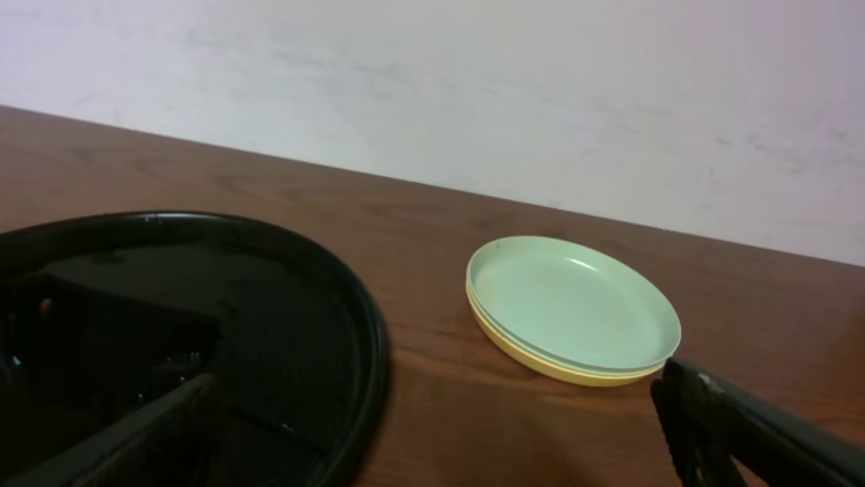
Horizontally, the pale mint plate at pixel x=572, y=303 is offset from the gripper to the right.
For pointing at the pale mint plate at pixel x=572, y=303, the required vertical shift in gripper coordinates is down.
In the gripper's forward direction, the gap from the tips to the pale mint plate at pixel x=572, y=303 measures 280 millimeters.
